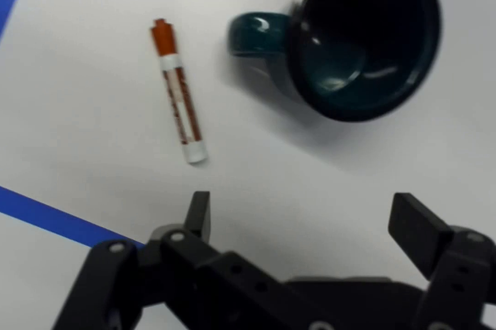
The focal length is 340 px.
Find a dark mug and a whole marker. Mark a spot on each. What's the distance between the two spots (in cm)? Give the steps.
Dark mug: at (352, 103), depth ≈ 22.7 cm
Whole marker: at (181, 98), depth ≈ 28.1 cm
Difference across the image ≈ 12.5 cm
Depth difference = 28.1 − 22.7 = 5.4 cm
Distance = √(difference across the image² + depth difference²) = √(12.5² + 5.4²) = 13.6 cm
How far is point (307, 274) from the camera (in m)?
0.351
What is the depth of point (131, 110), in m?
0.289
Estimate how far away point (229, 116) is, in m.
0.299
